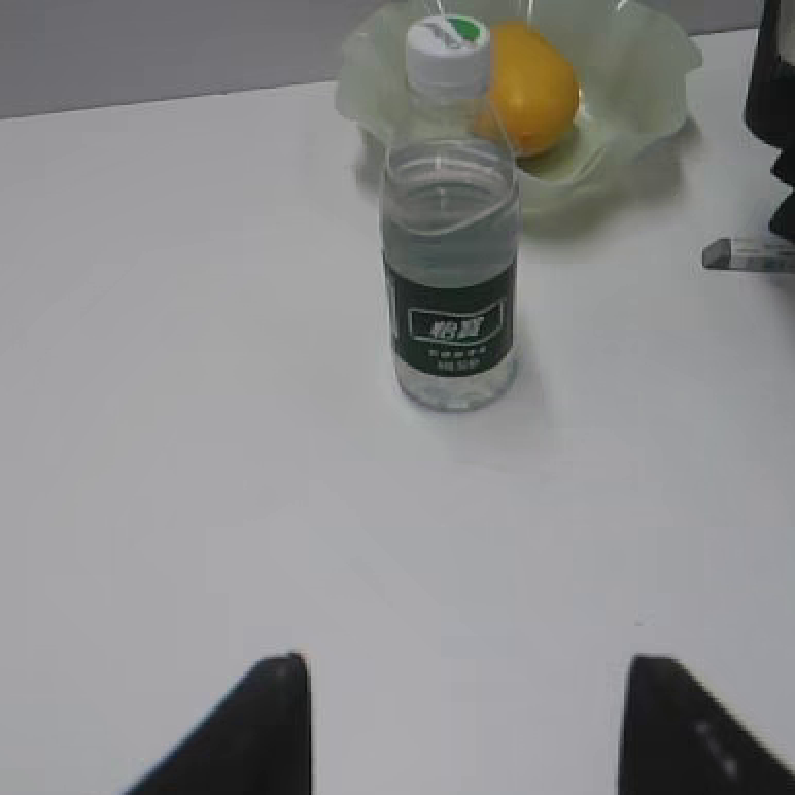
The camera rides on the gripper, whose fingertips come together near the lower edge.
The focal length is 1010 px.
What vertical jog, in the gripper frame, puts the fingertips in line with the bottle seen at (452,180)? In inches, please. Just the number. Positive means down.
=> -1.3
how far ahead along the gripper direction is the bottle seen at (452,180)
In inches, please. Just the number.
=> 12.3
